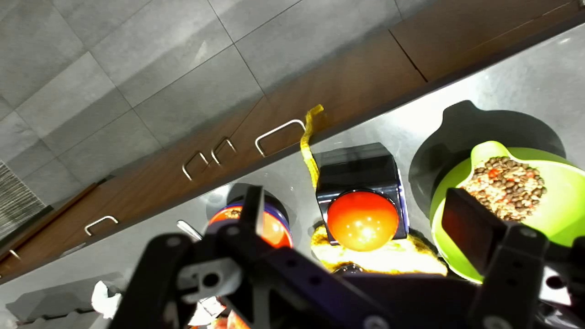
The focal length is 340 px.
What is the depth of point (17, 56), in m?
1.595
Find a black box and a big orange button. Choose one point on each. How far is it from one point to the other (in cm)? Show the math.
Black box: pixel (354, 169), depth: about 47.3 cm
Big orange button: pixel (363, 220), depth: about 40.7 cm
Gap in the image plane: about 6.2 cm
Depth gap = 47.3 - 40.7 = 6.6 cm
Total distance = sqrt(gap in the image plane^2 + depth gap^2) = sqrt(6.2^2 + 6.6^2) = 9.1 cm
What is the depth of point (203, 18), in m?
1.365
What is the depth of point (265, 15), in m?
1.313
